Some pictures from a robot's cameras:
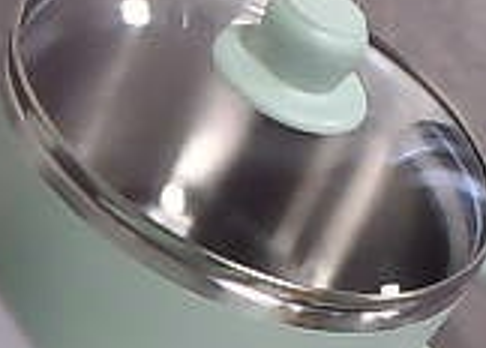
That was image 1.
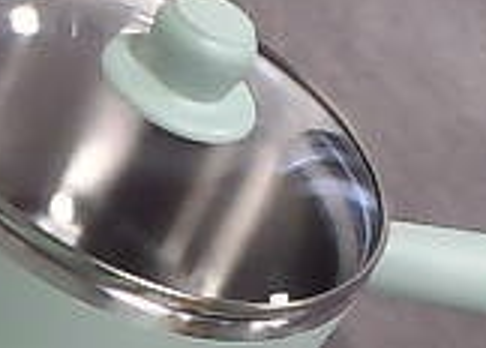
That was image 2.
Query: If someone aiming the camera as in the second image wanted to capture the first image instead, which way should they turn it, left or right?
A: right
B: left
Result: B
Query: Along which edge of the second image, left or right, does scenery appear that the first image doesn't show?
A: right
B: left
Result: A
